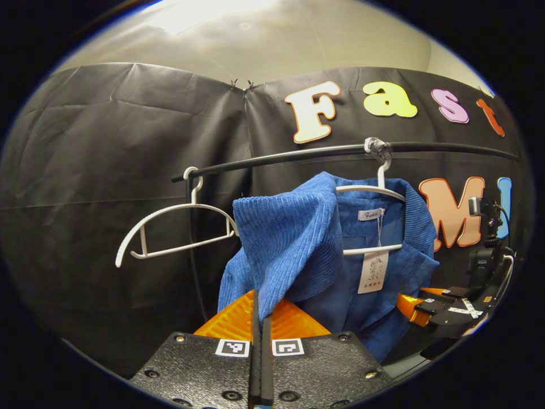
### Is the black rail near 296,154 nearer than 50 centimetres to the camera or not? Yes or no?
Yes.

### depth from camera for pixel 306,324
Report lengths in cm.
8.3 centimetres or so.

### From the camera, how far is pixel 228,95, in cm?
Pixel 228,95 sits about 83.5 centimetres away.

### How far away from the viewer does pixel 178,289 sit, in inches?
Maybe 18.6 inches.

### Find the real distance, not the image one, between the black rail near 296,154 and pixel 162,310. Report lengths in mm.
Straight line: 625 millimetres.

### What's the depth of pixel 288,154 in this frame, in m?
It's 0.286 metres away.

